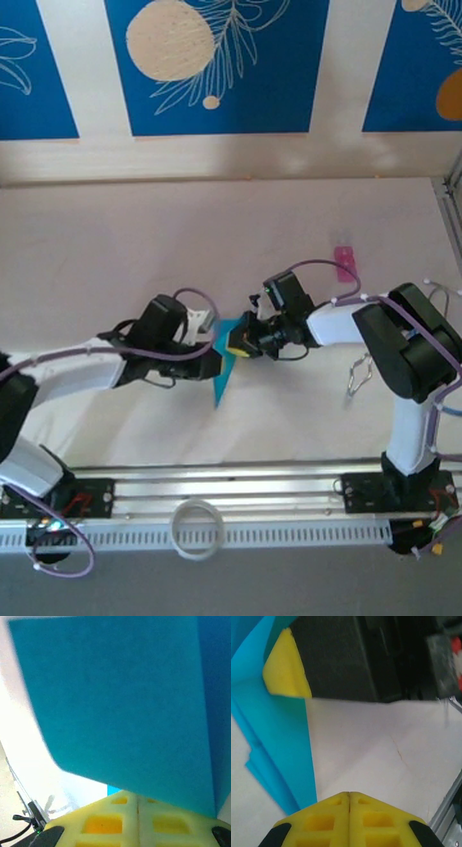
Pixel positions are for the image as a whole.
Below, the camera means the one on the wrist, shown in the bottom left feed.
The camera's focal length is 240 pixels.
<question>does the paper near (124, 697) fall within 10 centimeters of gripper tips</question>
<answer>Yes</answer>
